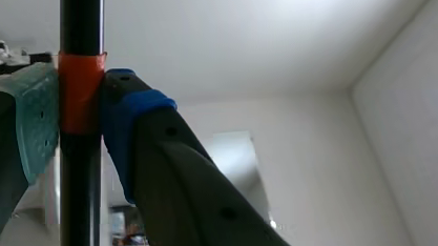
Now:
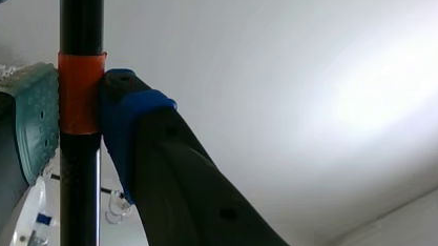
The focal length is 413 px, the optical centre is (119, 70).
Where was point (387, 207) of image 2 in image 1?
[385, 40]
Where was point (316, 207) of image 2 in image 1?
[321, 64]
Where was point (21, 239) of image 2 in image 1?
hidden
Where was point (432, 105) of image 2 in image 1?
out of view
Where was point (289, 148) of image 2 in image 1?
[276, 19]
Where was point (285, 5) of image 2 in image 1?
out of view
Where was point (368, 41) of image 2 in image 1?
out of view
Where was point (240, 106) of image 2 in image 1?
out of view
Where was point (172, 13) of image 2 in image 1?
out of view
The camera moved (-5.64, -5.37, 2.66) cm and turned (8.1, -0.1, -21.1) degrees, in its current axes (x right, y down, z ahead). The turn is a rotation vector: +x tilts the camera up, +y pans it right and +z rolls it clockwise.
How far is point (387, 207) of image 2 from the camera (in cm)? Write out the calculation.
Match in image 1: (385, 40)
Lens distortion: too large to triangulate
Estimated depth ≈ 209.3 cm
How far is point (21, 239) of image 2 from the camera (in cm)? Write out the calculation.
Match in image 1: hidden, so can't triangulate
Estimated depth ≈ 215.8 cm
